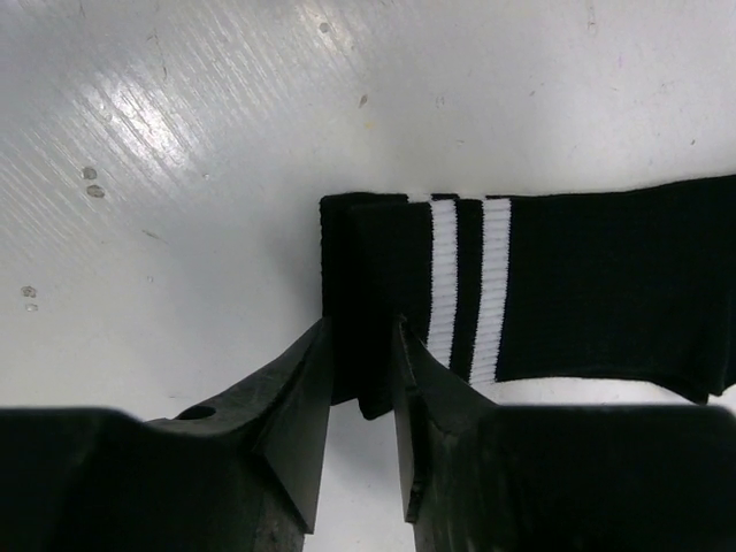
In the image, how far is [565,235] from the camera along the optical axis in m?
0.159

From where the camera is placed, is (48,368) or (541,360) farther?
(541,360)

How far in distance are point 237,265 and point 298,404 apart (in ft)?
0.227

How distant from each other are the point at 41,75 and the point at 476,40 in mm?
123

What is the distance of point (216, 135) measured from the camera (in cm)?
13.3

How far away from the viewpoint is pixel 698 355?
183 millimetres

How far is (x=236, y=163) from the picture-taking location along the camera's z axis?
0.137 m

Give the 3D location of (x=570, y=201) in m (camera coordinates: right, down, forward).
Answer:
(0.068, -0.025, 0.158)

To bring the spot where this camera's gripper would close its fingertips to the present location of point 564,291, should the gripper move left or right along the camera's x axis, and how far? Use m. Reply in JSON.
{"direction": "right", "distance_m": 0.073}

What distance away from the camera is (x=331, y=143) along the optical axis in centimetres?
14.0

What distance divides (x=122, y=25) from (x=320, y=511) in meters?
0.183

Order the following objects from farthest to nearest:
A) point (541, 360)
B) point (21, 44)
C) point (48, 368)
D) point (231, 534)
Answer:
point (541, 360), point (48, 368), point (21, 44), point (231, 534)

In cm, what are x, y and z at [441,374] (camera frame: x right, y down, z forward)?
(1.4, 2.2, 9.8)

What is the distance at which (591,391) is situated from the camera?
0.190 meters

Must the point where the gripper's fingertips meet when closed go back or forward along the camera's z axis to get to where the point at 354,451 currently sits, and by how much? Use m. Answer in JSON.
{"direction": "forward", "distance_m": 0.030}

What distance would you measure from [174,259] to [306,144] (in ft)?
0.181

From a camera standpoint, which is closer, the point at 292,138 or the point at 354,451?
the point at 292,138

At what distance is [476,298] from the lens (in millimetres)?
159

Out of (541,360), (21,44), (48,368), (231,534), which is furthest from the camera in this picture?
(541,360)

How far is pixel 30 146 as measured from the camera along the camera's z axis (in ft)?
0.411

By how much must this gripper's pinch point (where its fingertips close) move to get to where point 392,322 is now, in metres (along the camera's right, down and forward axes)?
(0.010, -0.003, -0.002)

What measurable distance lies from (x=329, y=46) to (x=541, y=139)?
0.246 ft

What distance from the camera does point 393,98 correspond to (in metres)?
0.139

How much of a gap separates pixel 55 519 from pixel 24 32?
13.7 centimetres

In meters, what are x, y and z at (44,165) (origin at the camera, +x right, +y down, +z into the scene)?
(-0.095, -0.031, 0.127)

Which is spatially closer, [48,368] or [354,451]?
[48,368]

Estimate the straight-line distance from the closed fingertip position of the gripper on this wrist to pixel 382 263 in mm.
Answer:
23
